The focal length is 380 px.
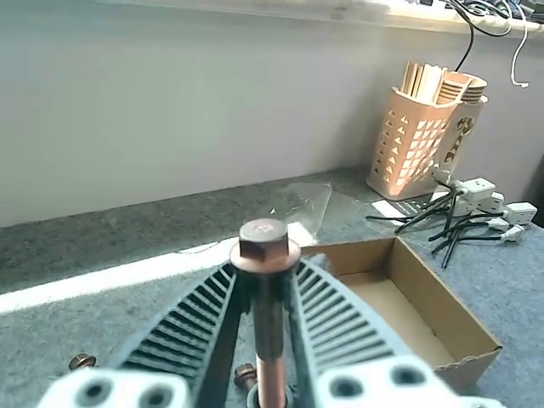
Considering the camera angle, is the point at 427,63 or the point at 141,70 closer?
the point at 141,70

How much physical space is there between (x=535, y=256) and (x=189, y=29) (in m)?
0.540

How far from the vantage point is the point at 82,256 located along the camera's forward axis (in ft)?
1.345

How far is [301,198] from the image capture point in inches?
21.61

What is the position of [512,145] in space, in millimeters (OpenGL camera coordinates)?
(596, 144, -956)

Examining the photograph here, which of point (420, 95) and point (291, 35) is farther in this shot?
point (420, 95)

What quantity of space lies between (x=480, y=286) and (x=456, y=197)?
0.171 metres

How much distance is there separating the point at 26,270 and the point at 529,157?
1.167m

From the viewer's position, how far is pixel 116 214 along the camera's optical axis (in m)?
0.481

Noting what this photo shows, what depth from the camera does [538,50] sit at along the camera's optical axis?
0.811 metres

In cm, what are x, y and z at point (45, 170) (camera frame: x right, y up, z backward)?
(-25.2, 3.7, -42.9)

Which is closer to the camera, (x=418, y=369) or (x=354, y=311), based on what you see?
(x=418, y=369)

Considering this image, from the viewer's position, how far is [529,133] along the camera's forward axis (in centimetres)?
97.9

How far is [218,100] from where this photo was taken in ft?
1.616

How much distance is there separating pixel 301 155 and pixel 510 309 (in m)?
0.350

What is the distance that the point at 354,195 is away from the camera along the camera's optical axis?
615 millimetres

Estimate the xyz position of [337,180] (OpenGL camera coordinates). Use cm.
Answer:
(11.0, 3.9, -64.9)

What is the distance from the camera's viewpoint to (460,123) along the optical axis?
2.002 feet

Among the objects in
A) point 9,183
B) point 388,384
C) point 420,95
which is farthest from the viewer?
point 420,95

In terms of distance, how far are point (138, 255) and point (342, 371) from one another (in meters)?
0.383

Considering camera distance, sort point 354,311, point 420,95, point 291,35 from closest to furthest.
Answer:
point 354,311 < point 291,35 < point 420,95

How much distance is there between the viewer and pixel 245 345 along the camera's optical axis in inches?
13.53

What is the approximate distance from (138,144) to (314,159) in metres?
0.291
